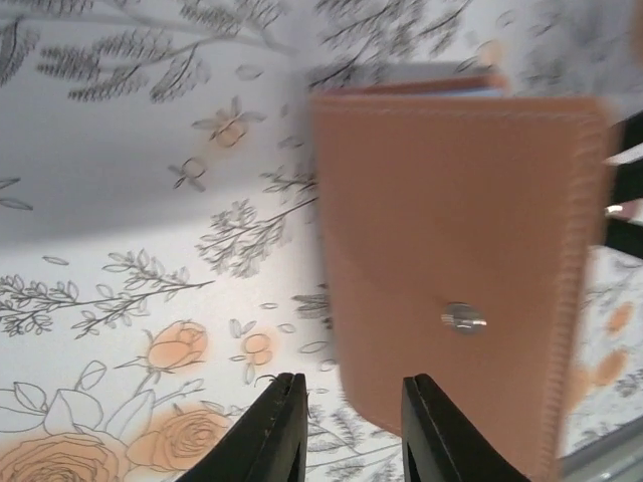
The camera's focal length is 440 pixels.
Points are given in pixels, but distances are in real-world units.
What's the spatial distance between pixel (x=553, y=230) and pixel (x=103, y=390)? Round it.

0.14 m

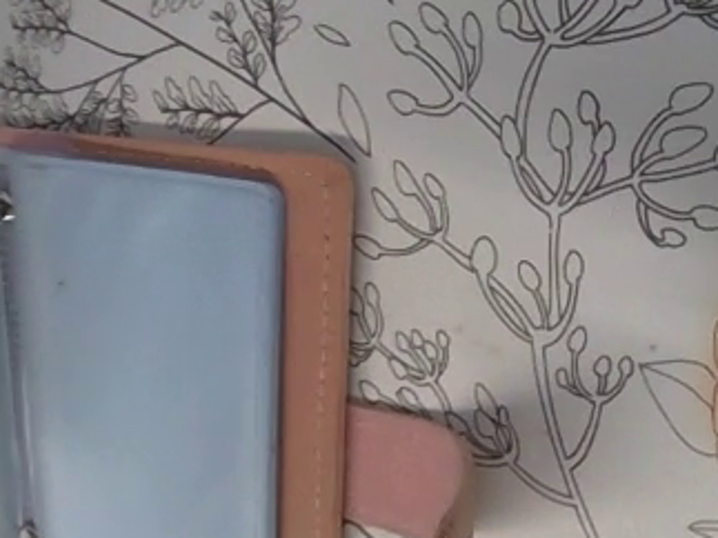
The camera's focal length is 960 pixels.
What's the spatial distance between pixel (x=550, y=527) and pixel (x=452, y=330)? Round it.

0.03 m

